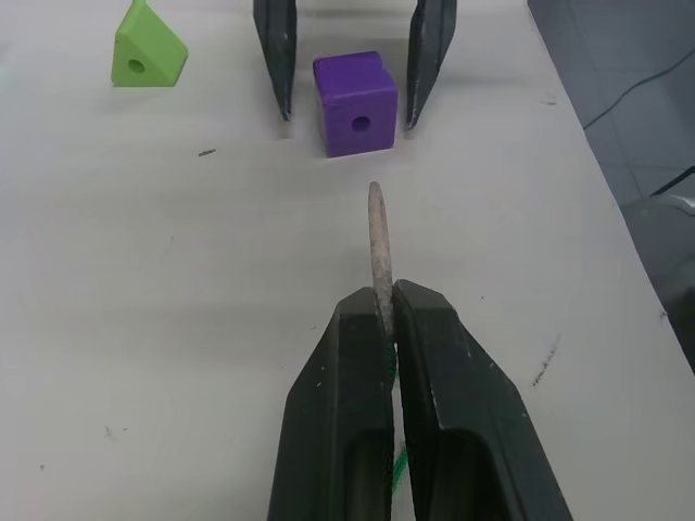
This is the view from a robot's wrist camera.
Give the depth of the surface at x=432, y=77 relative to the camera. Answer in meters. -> 0.17 m.
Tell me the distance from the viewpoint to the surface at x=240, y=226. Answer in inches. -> 6 in.
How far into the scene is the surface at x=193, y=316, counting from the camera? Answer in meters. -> 0.13 m.
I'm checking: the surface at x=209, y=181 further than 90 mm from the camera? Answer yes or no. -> Yes.
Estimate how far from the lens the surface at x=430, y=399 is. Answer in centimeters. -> 6 cm.
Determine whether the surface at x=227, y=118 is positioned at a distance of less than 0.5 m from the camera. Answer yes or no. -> Yes.
